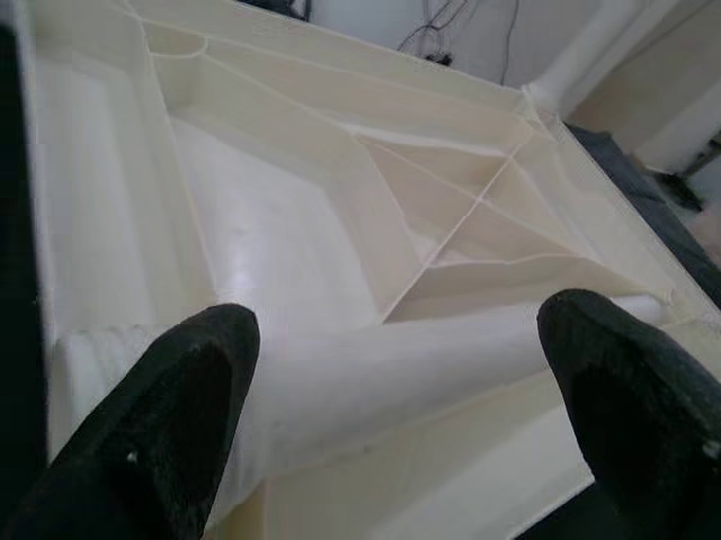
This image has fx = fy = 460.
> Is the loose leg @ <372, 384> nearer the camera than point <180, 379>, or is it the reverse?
point <180, 379>
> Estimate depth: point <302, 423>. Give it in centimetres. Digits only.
10.5
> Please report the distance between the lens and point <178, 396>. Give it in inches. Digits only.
2.6
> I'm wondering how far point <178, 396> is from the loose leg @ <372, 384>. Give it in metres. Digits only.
0.065
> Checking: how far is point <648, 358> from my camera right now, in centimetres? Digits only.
6.6
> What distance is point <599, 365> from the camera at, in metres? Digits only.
0.076
